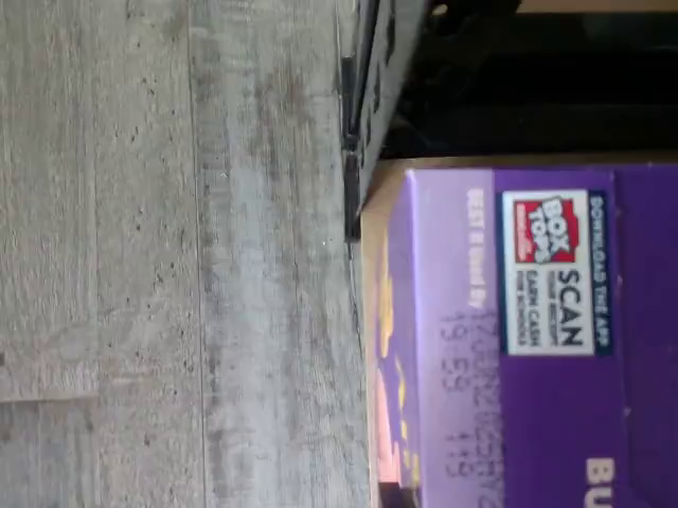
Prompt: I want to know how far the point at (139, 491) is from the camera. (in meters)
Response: The camera is 0.356 m from the point at (139, 491).

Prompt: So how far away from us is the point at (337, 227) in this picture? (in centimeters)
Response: 37.3 cm, roughly.

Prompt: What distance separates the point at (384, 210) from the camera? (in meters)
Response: Around 0.295 m.

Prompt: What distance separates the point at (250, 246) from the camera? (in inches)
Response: That's 14.5 in.

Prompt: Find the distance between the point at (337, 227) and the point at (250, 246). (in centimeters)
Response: Close to 5.2 cm.

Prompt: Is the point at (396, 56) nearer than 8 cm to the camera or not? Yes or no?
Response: no

